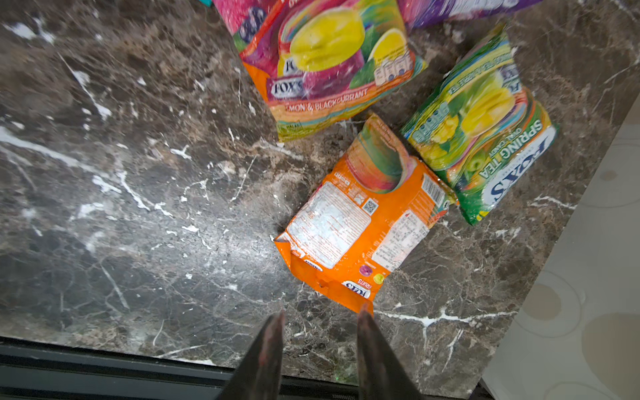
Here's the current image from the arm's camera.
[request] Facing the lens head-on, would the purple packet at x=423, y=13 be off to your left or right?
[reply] left
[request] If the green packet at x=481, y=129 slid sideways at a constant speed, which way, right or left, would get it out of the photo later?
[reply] left
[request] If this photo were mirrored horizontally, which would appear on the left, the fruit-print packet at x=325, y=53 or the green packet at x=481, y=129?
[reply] the green packet
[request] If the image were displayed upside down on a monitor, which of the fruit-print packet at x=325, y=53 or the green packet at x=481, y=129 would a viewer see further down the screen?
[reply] the fruit-print packet
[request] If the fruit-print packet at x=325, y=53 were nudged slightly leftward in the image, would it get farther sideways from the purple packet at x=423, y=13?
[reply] yes
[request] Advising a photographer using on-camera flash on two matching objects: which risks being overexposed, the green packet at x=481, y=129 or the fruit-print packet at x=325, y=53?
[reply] the fruit-print packet
